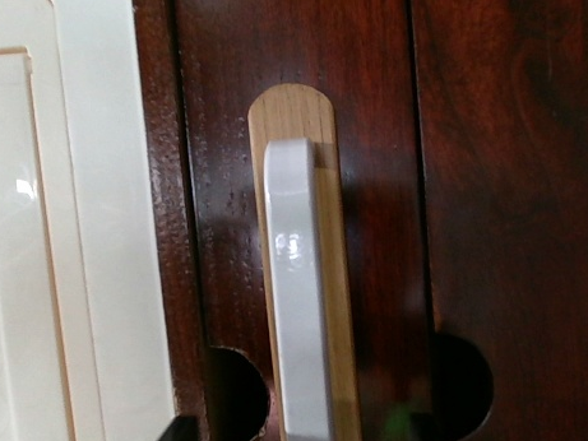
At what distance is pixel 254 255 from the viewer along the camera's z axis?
0.17 meters

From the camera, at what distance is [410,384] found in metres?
0.17

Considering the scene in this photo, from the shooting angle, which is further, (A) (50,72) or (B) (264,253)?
(A) (50,72)

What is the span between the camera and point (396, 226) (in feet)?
0.55

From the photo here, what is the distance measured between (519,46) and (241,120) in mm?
94

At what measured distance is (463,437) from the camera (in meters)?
0.17

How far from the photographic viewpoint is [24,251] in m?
0.19

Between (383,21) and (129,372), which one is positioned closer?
(383,21)

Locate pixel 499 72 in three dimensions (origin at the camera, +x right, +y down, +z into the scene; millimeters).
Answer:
(67, -48, 159)

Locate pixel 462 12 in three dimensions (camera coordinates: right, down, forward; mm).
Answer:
(55, -67, 160)

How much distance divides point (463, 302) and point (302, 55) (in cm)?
9.9

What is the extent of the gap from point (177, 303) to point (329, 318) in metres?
0.06

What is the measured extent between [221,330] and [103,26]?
113mm

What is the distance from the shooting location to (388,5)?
0.535 feet

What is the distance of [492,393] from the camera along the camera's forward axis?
0.16 m

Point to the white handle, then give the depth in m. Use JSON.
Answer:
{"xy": [301, 320], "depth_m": 0.143}

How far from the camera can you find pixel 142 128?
0.588 feet
